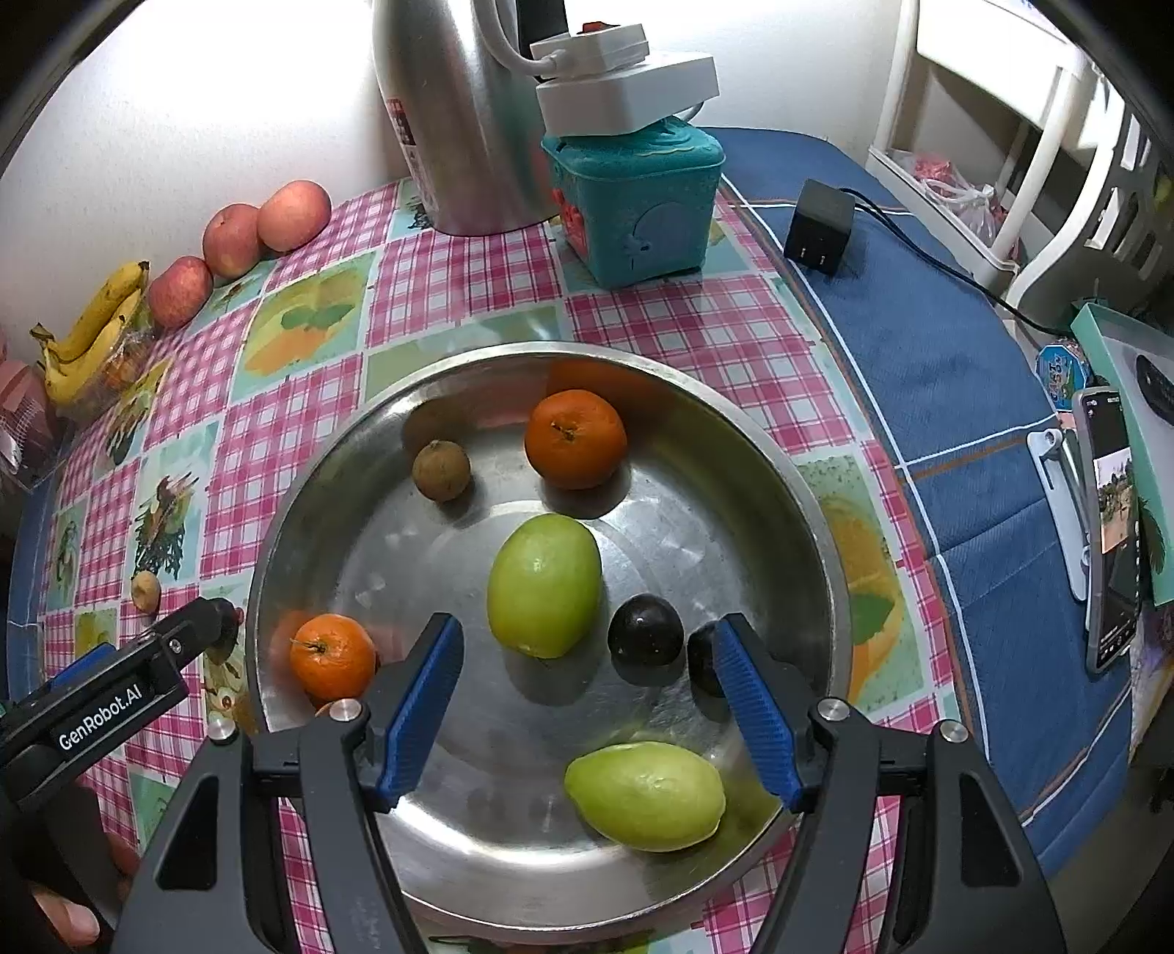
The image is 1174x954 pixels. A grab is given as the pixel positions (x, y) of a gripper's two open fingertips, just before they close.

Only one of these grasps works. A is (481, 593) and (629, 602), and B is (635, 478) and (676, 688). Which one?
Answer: A

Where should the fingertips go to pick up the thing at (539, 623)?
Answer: [[478, 586], [632, 603]]

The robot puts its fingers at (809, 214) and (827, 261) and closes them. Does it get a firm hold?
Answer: No

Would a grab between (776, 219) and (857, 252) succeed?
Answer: Yes

